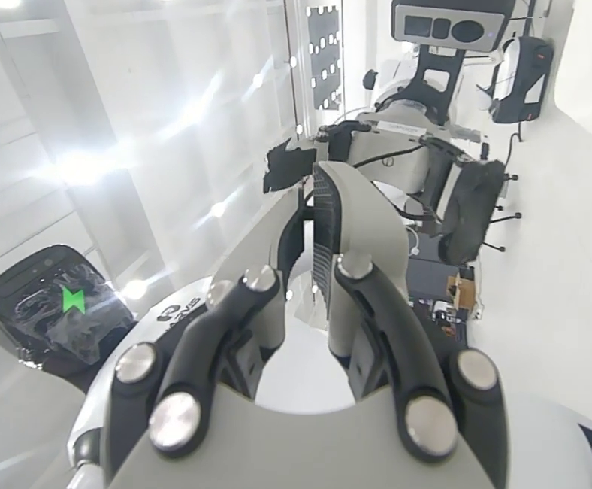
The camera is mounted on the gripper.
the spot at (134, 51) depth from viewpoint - 3.77 meters
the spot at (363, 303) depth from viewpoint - 0.09 meters
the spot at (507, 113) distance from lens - 2.40 meters
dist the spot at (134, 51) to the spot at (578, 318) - 4.86 meters
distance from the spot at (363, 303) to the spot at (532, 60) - 2.96 meters
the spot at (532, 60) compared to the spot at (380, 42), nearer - the spot at (532, 60)
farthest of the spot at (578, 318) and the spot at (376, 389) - the spot at (578, 318)
